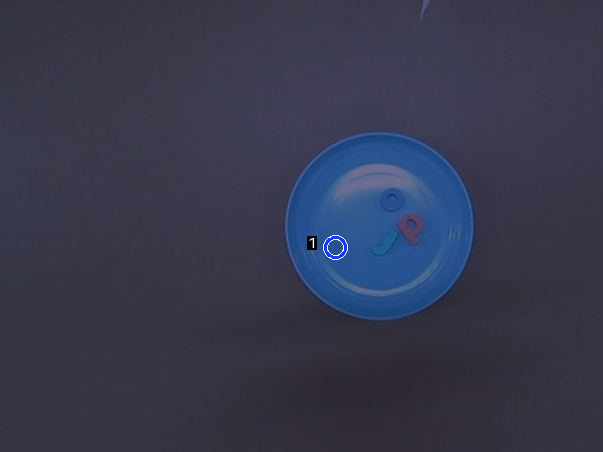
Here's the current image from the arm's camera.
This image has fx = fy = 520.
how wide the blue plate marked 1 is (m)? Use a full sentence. For the blue plate marked 1, the width is 0.200 m.
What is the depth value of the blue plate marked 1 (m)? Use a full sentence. Looking through the camera, the blue plate marked 1 is about 0.566 m away.
